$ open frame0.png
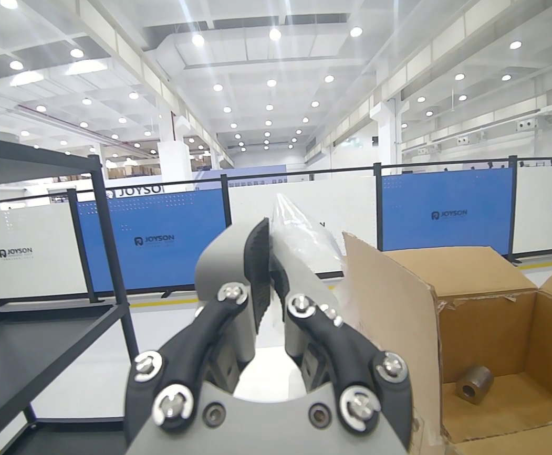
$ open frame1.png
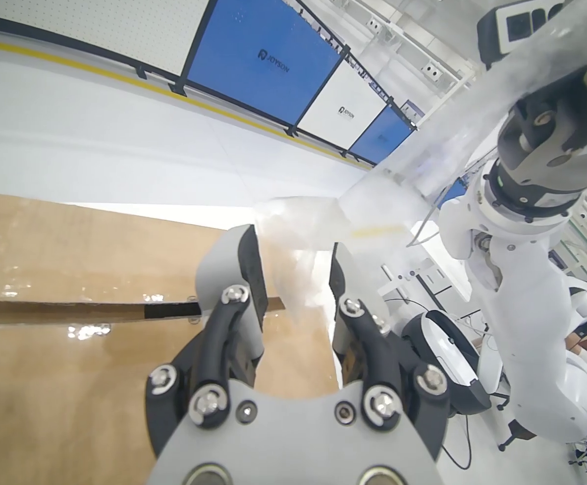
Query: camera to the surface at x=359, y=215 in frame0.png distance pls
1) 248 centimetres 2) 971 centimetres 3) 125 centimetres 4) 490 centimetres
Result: 1) 248 centimetres
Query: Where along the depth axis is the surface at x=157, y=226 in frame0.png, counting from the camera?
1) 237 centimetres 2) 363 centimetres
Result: 1) 237 centimetres
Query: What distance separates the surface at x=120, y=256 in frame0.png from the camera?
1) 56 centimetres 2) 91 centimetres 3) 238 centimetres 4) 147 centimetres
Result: 3) 238 centimetres
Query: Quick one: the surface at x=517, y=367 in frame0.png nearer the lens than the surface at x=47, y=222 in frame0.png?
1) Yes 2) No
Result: 1) Yes
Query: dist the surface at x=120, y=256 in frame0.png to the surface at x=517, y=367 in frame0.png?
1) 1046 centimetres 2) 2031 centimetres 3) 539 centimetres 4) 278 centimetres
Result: 4) 278 centimetres
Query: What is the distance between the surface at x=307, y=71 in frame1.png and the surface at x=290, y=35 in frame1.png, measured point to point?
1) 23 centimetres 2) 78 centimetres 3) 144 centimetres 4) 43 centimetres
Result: 4) 43 centimetres
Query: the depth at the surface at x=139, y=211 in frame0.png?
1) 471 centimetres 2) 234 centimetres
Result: 2) 234 centimetres
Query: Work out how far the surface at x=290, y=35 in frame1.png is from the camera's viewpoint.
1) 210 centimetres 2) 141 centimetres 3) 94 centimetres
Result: 1) 210 centimetres
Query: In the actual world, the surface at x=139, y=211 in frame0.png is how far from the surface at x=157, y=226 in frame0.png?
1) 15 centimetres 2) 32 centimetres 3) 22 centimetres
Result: 3) 22 centimetres
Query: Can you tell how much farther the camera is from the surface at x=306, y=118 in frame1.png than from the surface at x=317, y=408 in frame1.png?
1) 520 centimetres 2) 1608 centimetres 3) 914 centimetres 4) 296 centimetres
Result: 4) 296 centimetres
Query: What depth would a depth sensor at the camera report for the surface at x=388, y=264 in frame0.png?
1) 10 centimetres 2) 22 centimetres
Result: 2) 22 centimetres
